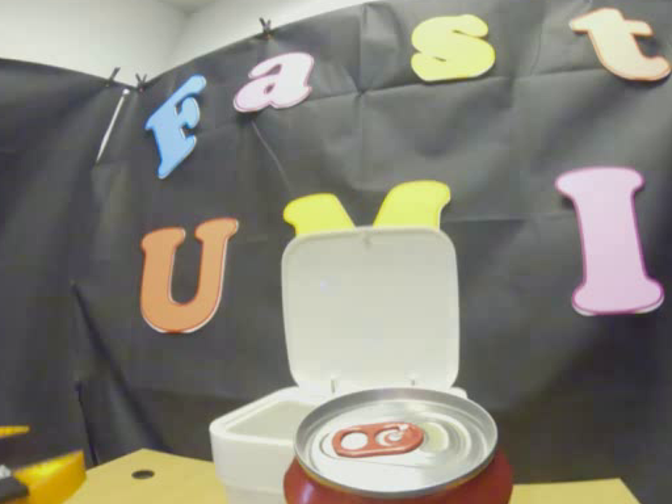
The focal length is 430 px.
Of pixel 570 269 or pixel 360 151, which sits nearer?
pixel 570 269

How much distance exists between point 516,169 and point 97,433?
1.37m

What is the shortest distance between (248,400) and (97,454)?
68.3cm

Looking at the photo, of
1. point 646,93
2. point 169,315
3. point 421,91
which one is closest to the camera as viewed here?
point 646,93

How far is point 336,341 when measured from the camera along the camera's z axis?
467 mm

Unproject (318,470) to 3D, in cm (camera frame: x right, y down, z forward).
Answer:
(-0.6, 5.9, 8.9)

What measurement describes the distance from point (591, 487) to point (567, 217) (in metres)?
0.58

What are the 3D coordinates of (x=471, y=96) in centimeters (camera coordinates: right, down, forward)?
(27.3, -40.3, 83.4)

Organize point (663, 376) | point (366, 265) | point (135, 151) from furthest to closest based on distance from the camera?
point (135, 151)
point (663, 376)
point (366, 265)

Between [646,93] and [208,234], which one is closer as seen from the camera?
[646,93]

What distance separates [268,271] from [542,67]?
0.80 m

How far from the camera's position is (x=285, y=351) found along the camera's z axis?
2.818 ft

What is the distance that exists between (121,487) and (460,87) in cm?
121.8

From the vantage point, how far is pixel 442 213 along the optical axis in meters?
0.79

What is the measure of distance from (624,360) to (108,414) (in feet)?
4.31

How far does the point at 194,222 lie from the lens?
104.6 cm

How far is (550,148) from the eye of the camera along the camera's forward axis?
0.73m

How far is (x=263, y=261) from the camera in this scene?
93.0 centimetres

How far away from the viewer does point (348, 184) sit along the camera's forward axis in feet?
2.92

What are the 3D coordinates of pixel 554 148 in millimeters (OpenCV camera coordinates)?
(409, -252, 726)

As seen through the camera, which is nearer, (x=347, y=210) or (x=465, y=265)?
(x=465, y=265)

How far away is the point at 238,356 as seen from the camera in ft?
2.93

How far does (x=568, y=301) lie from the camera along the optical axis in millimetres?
638
